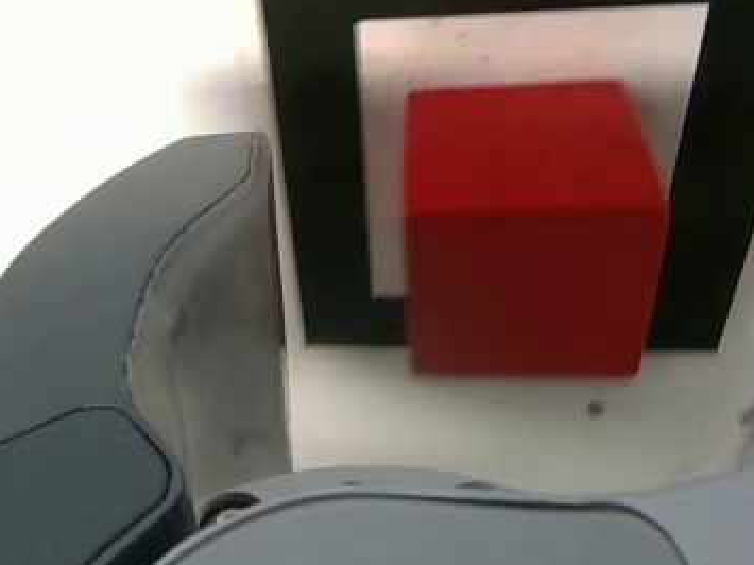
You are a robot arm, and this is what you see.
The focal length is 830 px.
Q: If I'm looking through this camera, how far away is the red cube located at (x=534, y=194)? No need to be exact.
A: 0.13 meters
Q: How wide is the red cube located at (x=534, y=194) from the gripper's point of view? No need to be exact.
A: 0.04 meters
